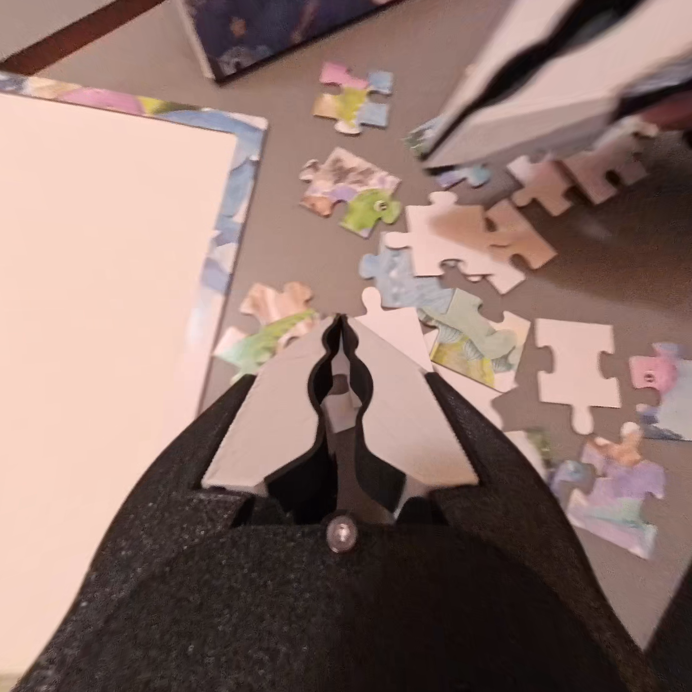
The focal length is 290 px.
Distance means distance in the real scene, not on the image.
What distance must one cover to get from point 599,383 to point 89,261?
28.5 cm

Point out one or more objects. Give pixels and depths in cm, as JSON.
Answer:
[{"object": "puzzle tray", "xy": [249, 180], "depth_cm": 17.2}]

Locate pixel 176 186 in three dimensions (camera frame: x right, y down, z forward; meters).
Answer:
(-0.098, -0.092, 0.168)

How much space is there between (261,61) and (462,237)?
17.7cm

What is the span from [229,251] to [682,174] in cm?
30.1

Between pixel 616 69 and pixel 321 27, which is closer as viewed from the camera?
pixel 616 69

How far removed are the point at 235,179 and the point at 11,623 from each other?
23.0cm

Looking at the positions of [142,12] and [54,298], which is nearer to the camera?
[54,298]

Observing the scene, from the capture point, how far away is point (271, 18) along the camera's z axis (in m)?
0.18

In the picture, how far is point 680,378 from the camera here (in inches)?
6.50

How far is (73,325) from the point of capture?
14.7 centimetres

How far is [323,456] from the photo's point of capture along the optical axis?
0.237 ft

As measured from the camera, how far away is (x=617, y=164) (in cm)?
19.4

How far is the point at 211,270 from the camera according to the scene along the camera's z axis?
15.9 centimetres

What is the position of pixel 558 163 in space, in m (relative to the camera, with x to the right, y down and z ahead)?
(0.140, -0.120, 0.191)

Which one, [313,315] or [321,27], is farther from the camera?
[321,27]

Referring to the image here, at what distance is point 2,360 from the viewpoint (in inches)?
5.55

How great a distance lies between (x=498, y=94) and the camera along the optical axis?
11.6 centimetres
